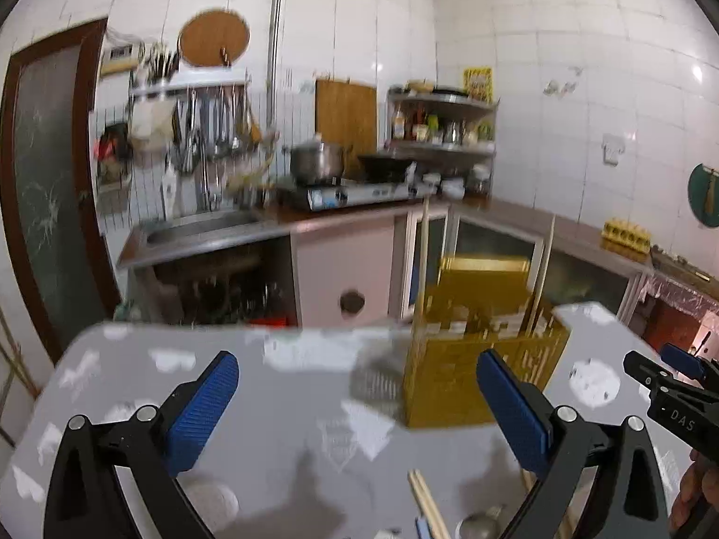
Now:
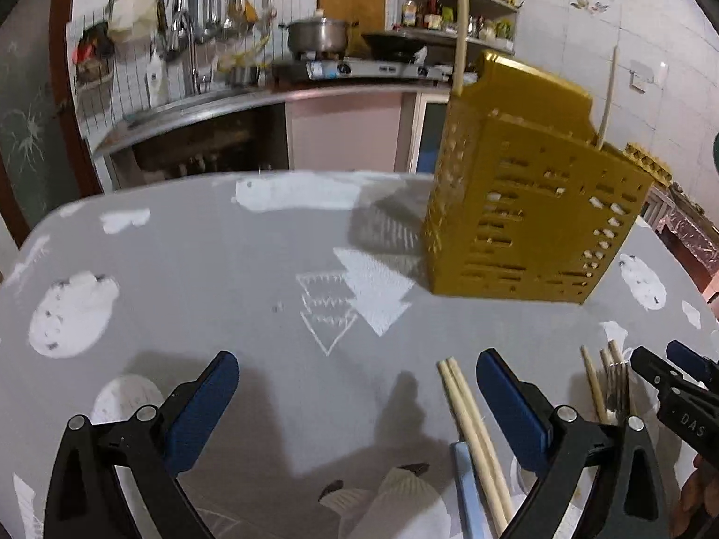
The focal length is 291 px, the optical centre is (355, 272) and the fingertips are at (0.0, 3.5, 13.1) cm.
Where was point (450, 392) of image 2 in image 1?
[415, 489]
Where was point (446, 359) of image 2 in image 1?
[413, 469]
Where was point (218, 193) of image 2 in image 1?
[250, 350]
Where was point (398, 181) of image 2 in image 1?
[386, 341]
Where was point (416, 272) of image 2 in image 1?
[397, 414]
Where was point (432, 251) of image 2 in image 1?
[407, 401]
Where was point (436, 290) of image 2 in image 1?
[410, 425]
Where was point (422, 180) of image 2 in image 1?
[404, 337]
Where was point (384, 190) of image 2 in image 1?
[375, 353]
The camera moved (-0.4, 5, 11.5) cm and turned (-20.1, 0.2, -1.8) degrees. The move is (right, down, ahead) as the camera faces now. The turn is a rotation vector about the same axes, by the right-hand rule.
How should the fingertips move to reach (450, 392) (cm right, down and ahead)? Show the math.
Same point in image 1: (415, 489)
Lens distortion: too large to triangulate
Depth by eye ≈ 14.4 cm
Right of the camera ≈ 5.2 cm
Down from the camera ≈ 6.6 cm
From the fingertips = (right, down, depth) − fingertips = (5.2, 6.6, 14.4) − (0.0, 3.5, 13.1) = (5.2, 3.1, 1.3) cm
Is that point where the fingertips would close? no
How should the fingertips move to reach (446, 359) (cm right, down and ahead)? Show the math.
Same point in image 1: (413, 469)
Lens distortion: too large to triangulate
Depth by eye ≈ 16.1 cm
Right of the camera ≈ 5.4 cm
Down from the camera ≈ 5.1 cm
From the fingertips = (right, down, depth) − fingertips = (5.4, 5.1, 16.1) − (0.0, 3.5, 13.1) = (5.4, 1.6, 3.0) cm
Is that point where the fingertips would close? no
